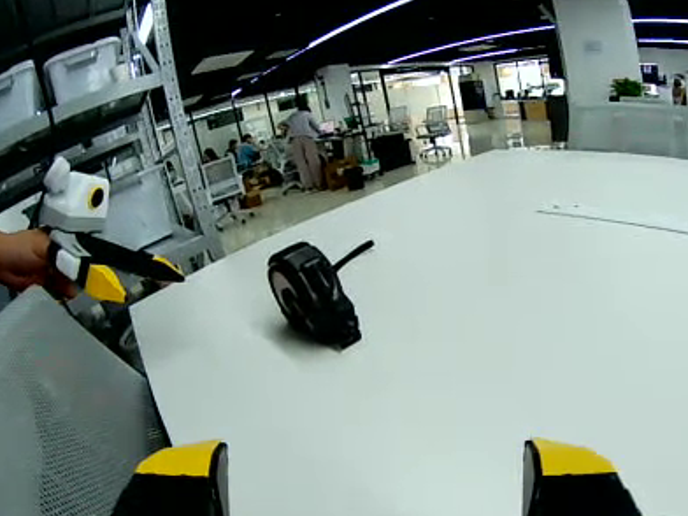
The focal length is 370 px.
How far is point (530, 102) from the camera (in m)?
4.986
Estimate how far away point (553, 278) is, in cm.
36.0
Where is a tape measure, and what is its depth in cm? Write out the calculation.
Position in the image: (315, 290)
Edges: (320, 251), (320, 343)
Size in pixels = 343 - 251 = 92 px
Physical size: about 8.5 cm
Depth = focal length * physical size / size in pixels = 370 * 8.5 / 92 = 34.2 cm
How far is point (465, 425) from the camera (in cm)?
21.9
